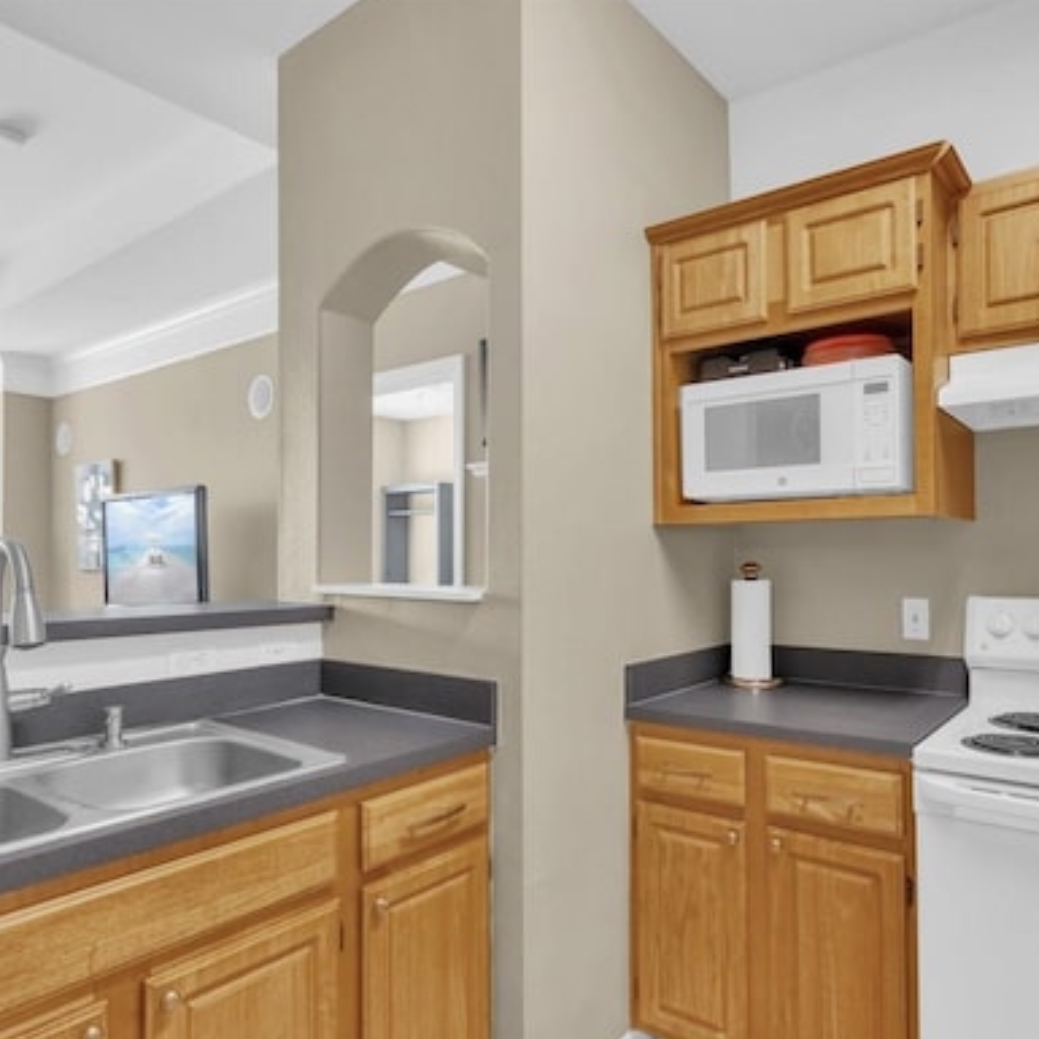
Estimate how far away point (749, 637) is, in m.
2.35
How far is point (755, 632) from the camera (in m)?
2.37
